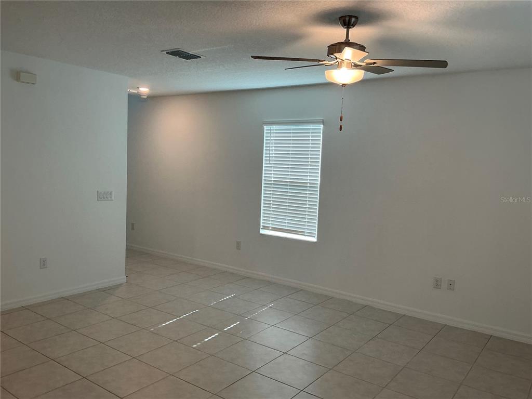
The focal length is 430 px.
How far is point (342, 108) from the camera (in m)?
2.967
